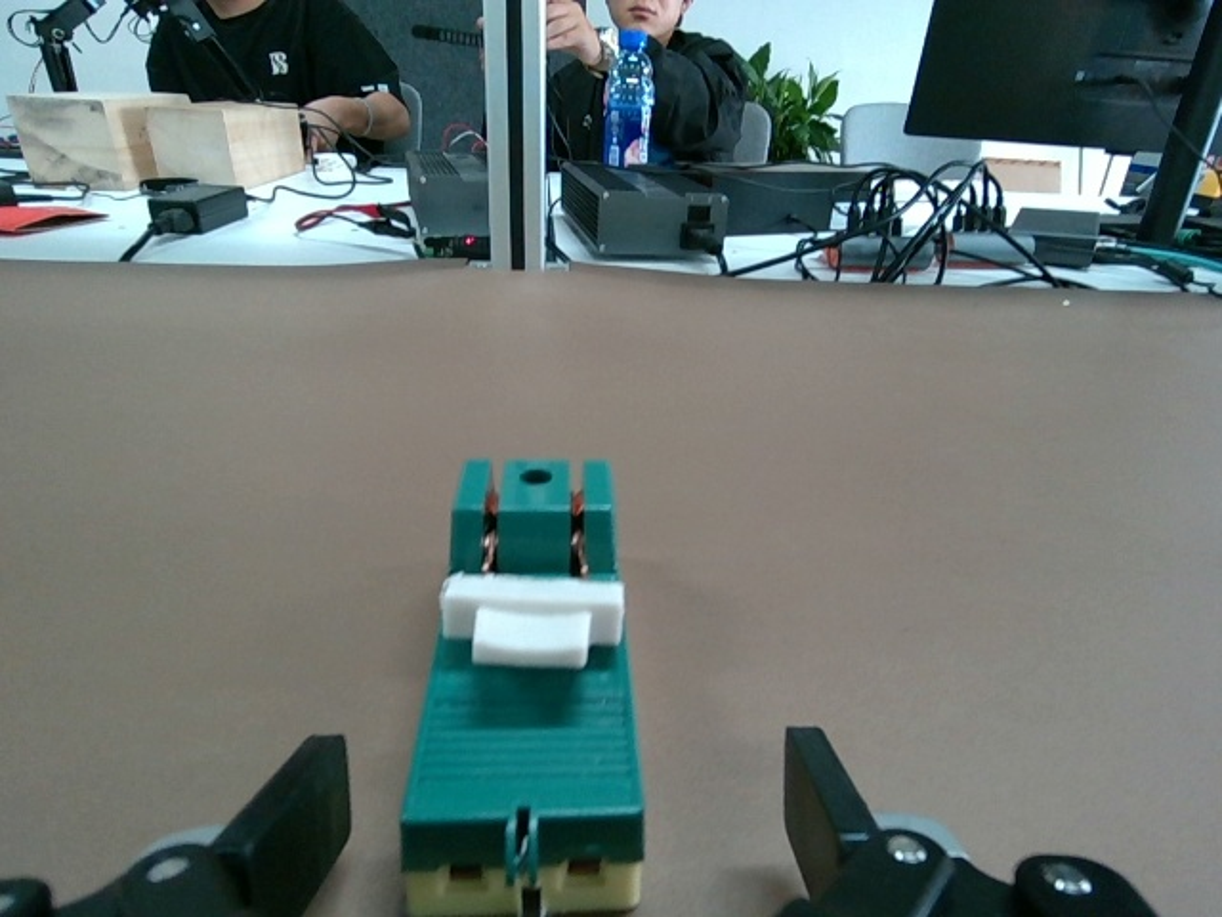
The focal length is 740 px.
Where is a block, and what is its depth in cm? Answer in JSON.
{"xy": [210, 142], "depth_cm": 89.1}
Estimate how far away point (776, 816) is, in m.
0.160
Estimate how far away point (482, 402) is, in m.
0.355
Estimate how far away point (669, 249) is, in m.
0.652
